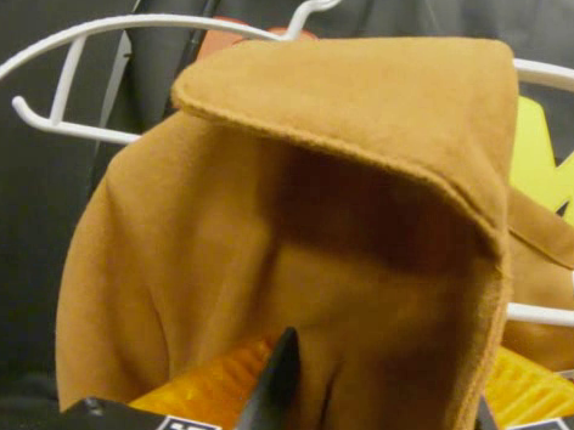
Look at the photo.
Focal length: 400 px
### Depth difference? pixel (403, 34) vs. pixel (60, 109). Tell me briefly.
37.2 cm more distance.

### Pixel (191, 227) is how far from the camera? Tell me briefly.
About 11.6 cm.

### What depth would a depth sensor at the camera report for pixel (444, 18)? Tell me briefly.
Maybe 49.4 cm.

